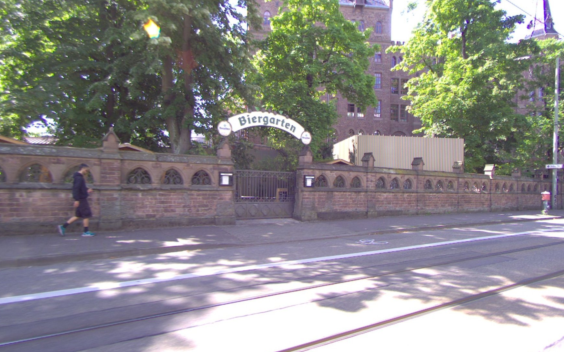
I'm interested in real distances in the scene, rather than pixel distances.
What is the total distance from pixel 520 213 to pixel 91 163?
20993 millimetres

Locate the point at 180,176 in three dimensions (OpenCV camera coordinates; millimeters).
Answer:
(-3337, 7, 10352)

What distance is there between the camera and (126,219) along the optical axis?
30.6 ft

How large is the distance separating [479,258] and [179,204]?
27.2ft

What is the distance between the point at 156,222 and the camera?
9790 mm

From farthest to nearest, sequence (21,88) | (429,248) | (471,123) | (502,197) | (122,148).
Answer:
(471,123)
(502,197)
(21,88)
(122,148)
(429,248)

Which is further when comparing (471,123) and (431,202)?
(471,123)

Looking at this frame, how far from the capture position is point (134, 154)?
31.4ft

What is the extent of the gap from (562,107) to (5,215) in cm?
3998

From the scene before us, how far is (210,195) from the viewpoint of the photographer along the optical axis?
35.2 feet

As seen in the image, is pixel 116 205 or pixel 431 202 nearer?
pixel 116 205

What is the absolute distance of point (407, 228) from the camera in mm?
11957

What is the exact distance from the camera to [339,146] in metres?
23.2

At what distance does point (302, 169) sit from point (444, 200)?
31.7 feet

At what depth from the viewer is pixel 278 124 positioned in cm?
1234

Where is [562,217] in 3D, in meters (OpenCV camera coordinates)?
(14.55, 2.07, 16.65)

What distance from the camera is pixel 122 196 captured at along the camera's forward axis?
30.4ft

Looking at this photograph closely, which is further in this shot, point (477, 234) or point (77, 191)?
point (477, 234)

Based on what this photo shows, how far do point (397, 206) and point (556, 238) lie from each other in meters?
6.74

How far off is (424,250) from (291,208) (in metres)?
6.36

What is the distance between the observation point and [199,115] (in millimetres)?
13886

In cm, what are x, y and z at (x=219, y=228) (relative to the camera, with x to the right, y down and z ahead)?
(-199, 158, 998)

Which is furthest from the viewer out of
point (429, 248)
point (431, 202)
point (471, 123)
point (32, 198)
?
point (471, 123)
